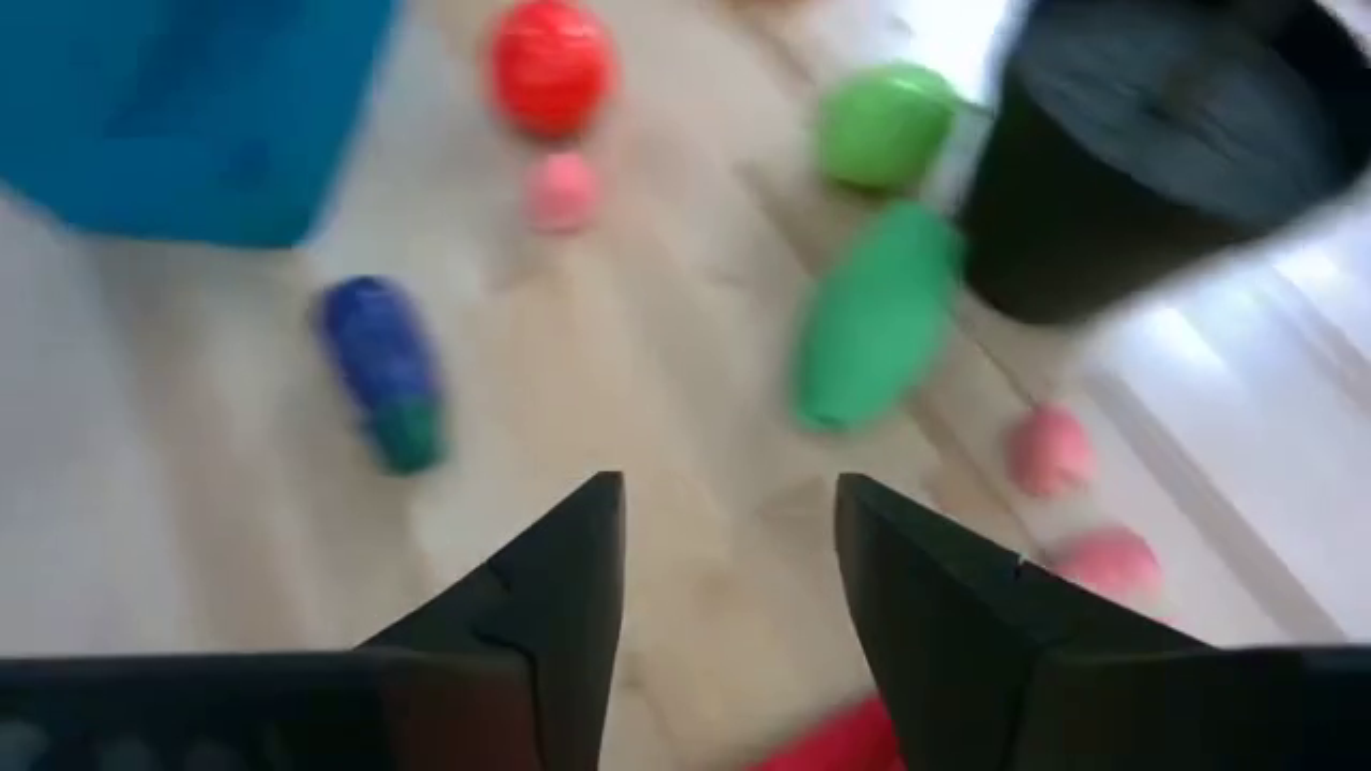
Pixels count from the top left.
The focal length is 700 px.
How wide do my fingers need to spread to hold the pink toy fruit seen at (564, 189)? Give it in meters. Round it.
Approx. 0.03 m
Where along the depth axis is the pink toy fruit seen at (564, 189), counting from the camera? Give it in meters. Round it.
Approx. 0.28 m
